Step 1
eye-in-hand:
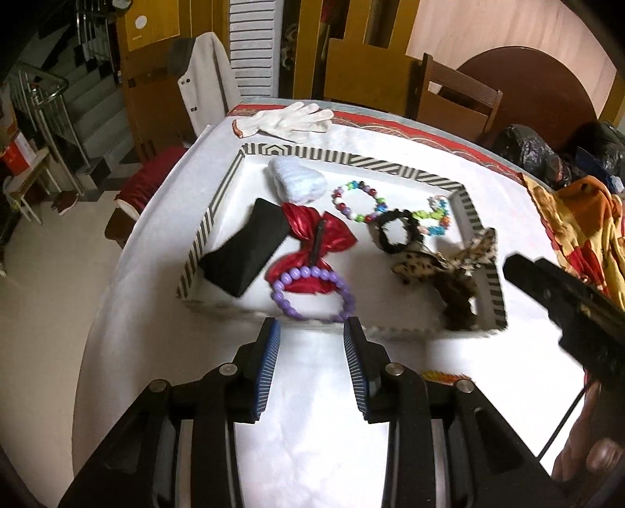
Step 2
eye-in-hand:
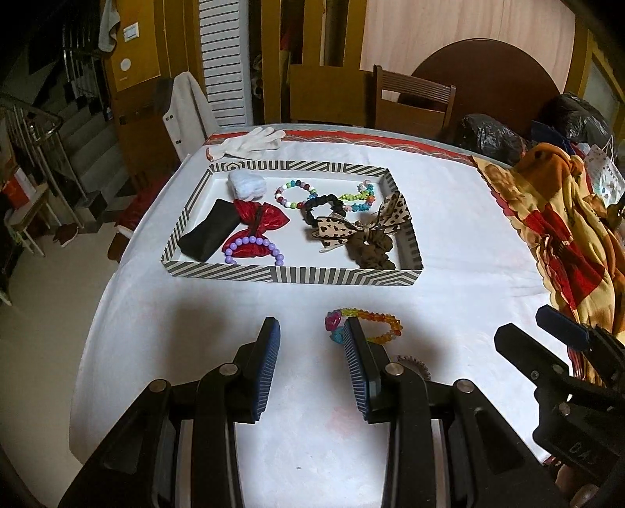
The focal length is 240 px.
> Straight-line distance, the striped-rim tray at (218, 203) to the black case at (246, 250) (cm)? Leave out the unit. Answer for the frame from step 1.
7.7
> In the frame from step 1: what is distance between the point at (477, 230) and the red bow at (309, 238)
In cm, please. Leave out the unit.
22.9
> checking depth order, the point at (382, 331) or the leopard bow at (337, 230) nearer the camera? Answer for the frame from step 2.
point at (382, 331)
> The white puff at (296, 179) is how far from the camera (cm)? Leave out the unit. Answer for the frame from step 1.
24.8
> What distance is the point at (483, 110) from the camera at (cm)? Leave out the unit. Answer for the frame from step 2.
79.3
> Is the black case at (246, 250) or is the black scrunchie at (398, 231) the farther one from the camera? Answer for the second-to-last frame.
black scrunchie
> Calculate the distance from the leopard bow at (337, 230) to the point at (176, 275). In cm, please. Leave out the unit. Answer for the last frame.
22.7
